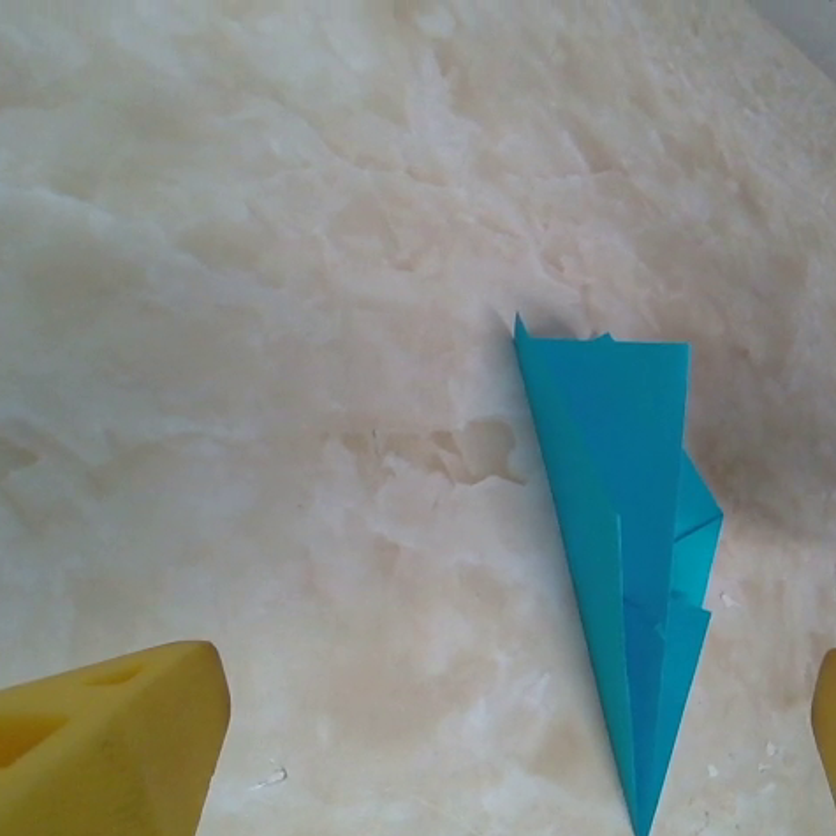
(1) The paper plane: left or right of the hand?
Solution: Right
(2) How far should I advance the hand so its fingertips are level with the paper plane?
Solution: Roughly 135 mm
